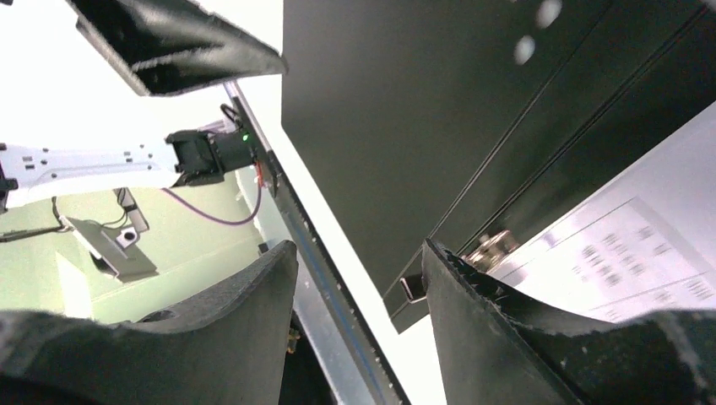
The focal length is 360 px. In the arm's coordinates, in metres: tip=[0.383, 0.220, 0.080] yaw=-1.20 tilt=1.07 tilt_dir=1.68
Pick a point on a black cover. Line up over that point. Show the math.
Black cover: at (456, 143)
Where the gripper would land: (478, 198)
Gap right in the image: about -0.020 m
Gap up in the image: about 0.021 m
Image right, in the arm's axes = (cos(yaw), sin(yaw)) = (cos(-1.20), sin(-1.20)) = (0.362, -0.932)
Image up, in the arm's axes = (-sin(yaw), cos(yaw)) = (0.932, 0.362)
Move = gap right * image right + gap up * image up = -0.020 * (0.362, -0.932) + 0.021 * (0.932, 0.362) = (0.012, 0.026) m
Goal = tip + move = (0.383, 0.220) + (0.012, 0.026) = (0.395, 0.246) m
Length of the move = sqrt(0.012^2 + 0.026^2) = 0.029 m
Lined up before moving (within 0.02 m)? 0.029 >= 0.02, so no
